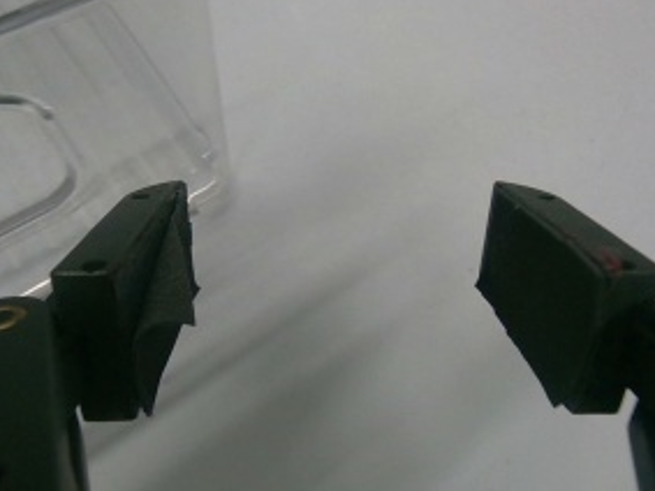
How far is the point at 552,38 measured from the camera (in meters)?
0.180

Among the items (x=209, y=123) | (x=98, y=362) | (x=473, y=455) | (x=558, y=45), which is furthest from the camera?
(x=558, y=45)

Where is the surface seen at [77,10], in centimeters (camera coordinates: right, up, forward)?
(-8.3, 7.8, 16.4)

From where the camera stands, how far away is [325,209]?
148 mm

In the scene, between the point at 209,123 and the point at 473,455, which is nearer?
the point at 473,455

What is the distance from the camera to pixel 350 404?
129 millimetres

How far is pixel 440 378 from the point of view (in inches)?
5.26

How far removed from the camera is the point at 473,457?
5.02 inches

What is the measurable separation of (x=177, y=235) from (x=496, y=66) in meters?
0.129

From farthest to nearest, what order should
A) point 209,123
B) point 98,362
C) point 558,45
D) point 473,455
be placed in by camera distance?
point 558,45
point 209,123
point 473,455
point 98,362

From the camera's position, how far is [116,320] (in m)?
0.074

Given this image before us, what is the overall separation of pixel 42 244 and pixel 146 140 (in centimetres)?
4.2

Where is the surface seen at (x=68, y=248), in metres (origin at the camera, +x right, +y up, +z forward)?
(-0.070, -0.001, 0.134)

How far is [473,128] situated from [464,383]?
80 mm

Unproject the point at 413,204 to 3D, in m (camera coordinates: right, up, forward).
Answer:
(0.025, 0.012, 0.151)

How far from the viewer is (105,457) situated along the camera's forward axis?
11.9 cm

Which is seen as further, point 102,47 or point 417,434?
point 102,47

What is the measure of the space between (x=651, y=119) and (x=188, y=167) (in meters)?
0.153

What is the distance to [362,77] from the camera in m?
0.166

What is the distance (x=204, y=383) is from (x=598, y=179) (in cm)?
13.4

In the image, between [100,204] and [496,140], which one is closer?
[100,204]

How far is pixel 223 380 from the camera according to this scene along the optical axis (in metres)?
0.128
